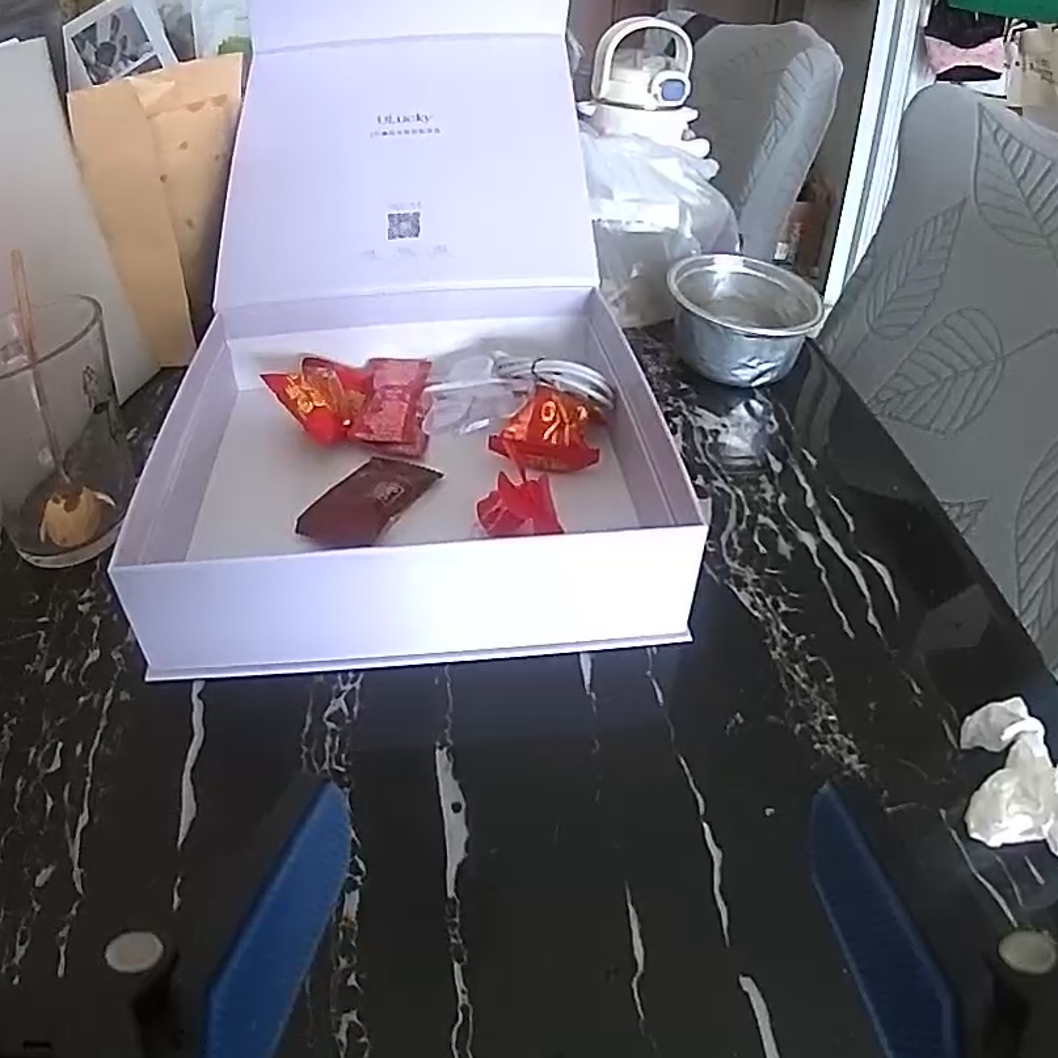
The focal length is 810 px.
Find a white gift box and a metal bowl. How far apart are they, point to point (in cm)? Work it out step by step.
White gift box: pixel (403, 201), depth ≈ 43.3 cm
Metal bowl: pixel (730, 295), depth ≈ 50.5 cm
Gap across the image ≈ 20.8 cm
Depth gap = 50.5 - 43.3 = 7.2 cm
Distance = √(gap across the image² + depth gap²) = √(20.8² + 7.2²) = 22.0 cm
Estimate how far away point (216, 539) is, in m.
0.350
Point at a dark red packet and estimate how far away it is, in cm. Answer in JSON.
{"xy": [353, 514], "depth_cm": 35.0}
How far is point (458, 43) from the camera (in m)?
0.466
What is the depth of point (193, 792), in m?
0.257
